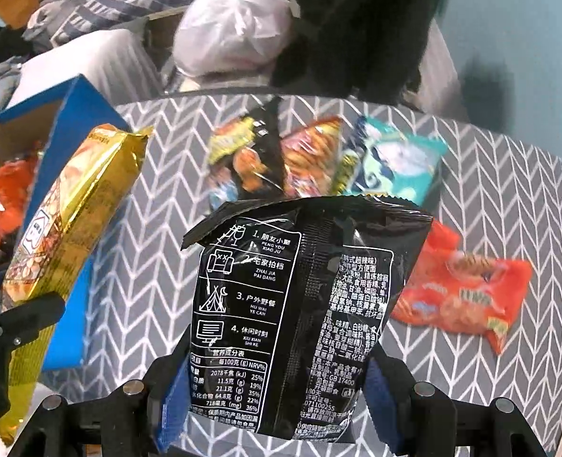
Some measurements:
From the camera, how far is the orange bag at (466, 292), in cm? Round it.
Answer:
21 cm
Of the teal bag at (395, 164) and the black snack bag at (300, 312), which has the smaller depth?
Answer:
the black snack bag
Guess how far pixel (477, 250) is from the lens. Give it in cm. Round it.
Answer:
25 cm
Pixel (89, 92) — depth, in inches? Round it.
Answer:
10 in
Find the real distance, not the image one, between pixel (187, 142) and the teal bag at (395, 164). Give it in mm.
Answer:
224 mm
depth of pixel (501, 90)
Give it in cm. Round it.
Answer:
44 cm
